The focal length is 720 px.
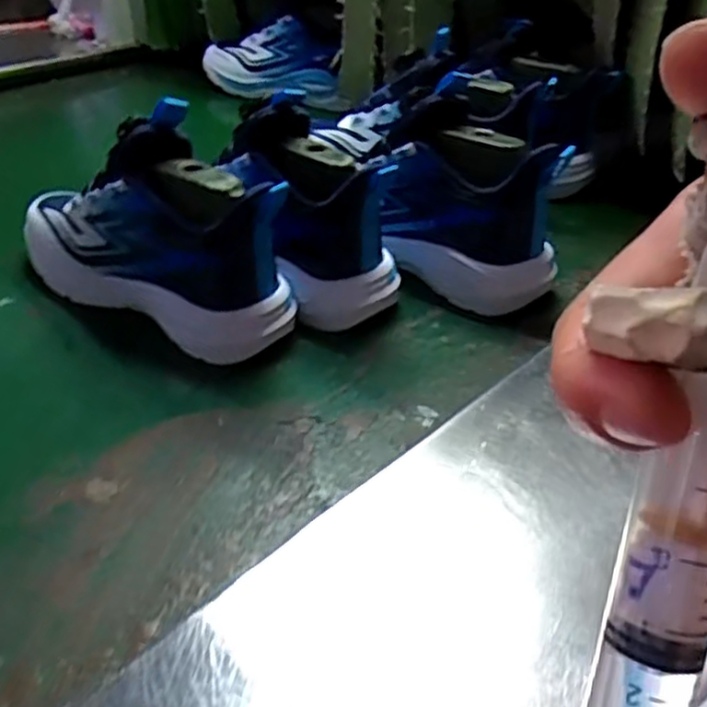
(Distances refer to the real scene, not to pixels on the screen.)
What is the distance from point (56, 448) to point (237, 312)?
0.127 meters

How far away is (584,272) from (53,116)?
690mm

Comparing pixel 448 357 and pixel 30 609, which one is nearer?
pixel 30 609

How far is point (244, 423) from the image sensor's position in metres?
0.411

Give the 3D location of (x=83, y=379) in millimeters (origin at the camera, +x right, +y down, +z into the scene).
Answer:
(-165, 16, 442)

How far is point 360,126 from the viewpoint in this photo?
0.641 meters

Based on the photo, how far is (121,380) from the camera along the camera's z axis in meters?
0.443

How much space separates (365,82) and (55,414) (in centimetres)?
50.9

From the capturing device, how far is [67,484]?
367 mm

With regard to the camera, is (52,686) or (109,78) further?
(109,78)

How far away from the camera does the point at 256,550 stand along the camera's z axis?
0.334 metres

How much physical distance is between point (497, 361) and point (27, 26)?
944 mm

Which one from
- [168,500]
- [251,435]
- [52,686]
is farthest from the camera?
[251,435]

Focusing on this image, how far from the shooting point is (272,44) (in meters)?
0.876

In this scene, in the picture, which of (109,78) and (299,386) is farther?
(109,78)

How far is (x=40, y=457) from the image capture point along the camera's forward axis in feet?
1.257

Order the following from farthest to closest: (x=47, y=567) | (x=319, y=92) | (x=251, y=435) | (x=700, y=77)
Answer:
(x=319, y=92) > (x=251, y=435) > (x=47, y=567) > (x=700, y=77)

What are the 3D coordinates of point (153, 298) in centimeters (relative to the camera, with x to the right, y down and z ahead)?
(-13.1, -3.6, 47.1)

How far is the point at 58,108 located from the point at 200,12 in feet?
0.707

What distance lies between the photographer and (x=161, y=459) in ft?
1.265

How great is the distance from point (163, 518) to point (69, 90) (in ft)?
2.509

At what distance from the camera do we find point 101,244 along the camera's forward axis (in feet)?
1.557

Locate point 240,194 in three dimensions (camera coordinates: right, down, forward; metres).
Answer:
(-0.067, -0.094, 0.427)
